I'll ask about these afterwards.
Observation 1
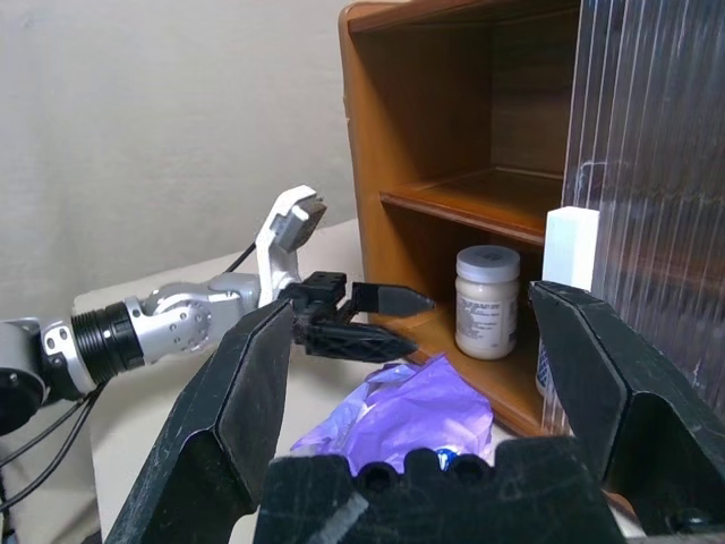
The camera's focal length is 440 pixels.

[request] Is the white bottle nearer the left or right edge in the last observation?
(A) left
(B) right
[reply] B
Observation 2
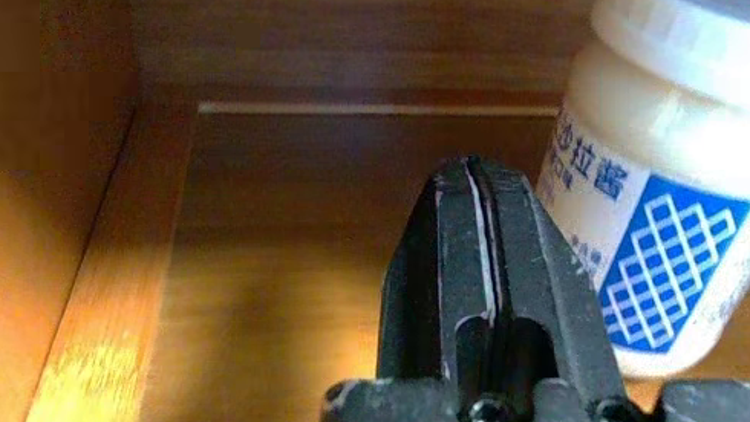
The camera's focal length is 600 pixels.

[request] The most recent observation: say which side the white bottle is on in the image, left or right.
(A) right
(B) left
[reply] A
